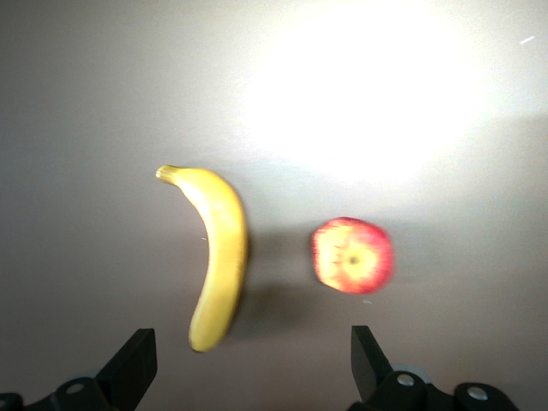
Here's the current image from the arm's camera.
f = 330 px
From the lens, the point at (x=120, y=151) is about 34.2 centimeters away.
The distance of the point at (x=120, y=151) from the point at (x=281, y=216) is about 18.0 centimeters.
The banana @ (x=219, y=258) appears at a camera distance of 31.2 centimeters.
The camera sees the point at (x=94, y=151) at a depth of 34.4 centimeters.
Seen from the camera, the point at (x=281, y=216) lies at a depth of 33.9 centimeters.
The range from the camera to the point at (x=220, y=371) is 35.7 centimeters.
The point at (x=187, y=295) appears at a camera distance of 35.2 centimeters.
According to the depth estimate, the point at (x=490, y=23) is 31.3 centimeters from the camera.
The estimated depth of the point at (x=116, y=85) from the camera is 33.7 centimeters.
